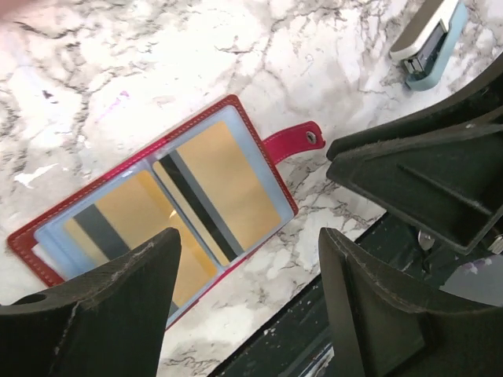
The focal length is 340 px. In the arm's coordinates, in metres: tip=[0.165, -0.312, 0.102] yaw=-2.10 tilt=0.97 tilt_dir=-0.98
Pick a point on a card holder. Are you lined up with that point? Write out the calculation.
Card holder: at (198, 184)
Going straight down, the gripper lands at: (186, 218)
Gap right in the picture ~ 0.008 m
Gap up in the picture ~ 0.021 m
Picture right, in the arm's axes = (cos(yaw), sin(yaw)) = (cos(-2.10), sin(-2.10)) = (-0.505, -0.863)
Picture up, in the arm's axes = (-sin(yaw), cos(yaw)) = (0.863, -0.505)
Move = gap right * picture right + gap up * picture up = 0.008 * (-0.505, -0.863) + 0.021 * (0.863, -0.505) = (0.014, -0.018) m
Goal = tip + move = (0.165, -0.312) + (0.014, -0.018) = (0.179, -0.330) m
Length of the move = sqrt(0.014**2 + (-0.018)**2) = 0.023 m
Lined up (within 0.02 m)? 0.023 >= 0.02, so no
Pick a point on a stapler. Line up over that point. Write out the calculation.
Stapler: at (422, 49)
Going straight down, the gripper lands at: (186, 218)
Gap right in the picture ~ 0.223 m
Gap up in the picture ~ 0.146 m
Picture right, in the arm's axes = (cos(yaw), sin(yaw)) = (cos(-2.10), sin(-2.10)) = (-0.505, -0.863)
Picture up, in the arm's axes = (-sin(yaw), cos(yaw)) = (0.863, -0.505)
Move = gap right * picture right + gap up * picture up = 0.223 * (-0.505, -0.863) + 0.146 * (0.863, -0.505) = (0.013, -0.266) m
Goal = tip + move = (0.165, -0.312) + (0.013, -0.266) = (0.178, -0.578) m
Length of the move = sqrt(0.013**2 + (-0.266)**2) = 0.266 m
Lined up before moving (within 0.02 m)? 0.266 >= 0.02, so no
